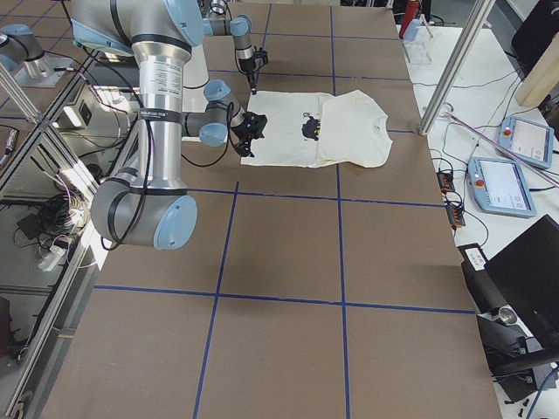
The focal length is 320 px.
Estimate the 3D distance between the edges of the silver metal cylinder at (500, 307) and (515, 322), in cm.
6.5
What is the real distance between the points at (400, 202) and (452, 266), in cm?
28.8
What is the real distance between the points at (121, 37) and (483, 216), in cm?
138.1
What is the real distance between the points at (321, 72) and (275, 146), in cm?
61.1
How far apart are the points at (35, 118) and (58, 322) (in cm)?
108.7
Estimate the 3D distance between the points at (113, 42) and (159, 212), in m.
0.35
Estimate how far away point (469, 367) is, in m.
0.90
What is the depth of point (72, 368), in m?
0.90
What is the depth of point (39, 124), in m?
1.53
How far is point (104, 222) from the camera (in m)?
0.66
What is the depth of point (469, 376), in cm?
88.9
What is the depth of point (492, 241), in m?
1.25
